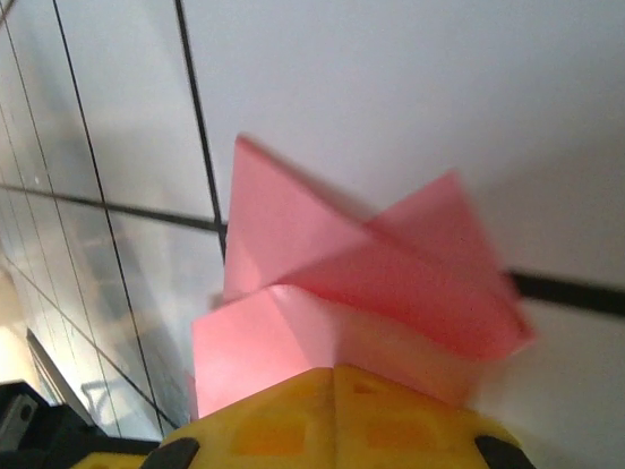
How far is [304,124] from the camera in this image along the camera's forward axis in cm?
8.3

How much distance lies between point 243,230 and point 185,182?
0.030m

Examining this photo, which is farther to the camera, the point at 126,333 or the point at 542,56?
the point at 126,333

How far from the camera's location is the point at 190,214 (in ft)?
0.428

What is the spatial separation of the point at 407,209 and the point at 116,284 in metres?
0.183

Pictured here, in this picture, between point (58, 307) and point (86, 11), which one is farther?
point (58, 307)

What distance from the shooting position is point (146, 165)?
146mm

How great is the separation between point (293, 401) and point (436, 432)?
0.077ft

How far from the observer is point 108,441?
169 mm

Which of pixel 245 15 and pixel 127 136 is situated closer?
pixel 245 15

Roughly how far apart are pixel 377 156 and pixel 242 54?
0.130 feet

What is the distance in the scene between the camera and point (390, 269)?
0.251 feet

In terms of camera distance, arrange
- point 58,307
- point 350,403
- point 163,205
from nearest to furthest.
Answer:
1. point 350,403
2. point 163,205
3. point 58,307

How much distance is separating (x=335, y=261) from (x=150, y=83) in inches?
3.21

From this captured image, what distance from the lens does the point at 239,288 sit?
0.117 metres

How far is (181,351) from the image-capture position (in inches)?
6.64

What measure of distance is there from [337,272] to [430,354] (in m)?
0.023

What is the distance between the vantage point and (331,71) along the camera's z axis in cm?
7.4

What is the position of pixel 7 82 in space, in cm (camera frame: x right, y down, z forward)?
(-19.4, -9.7, 28.5)

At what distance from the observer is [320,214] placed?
85 millimetres

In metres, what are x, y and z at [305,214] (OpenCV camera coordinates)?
(-0.001, -0.004, 0.089)

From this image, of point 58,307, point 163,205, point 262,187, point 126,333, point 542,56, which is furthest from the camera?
point 58,307

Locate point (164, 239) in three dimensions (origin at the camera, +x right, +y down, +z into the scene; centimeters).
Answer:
(-4.9, 0.2, 15.1)
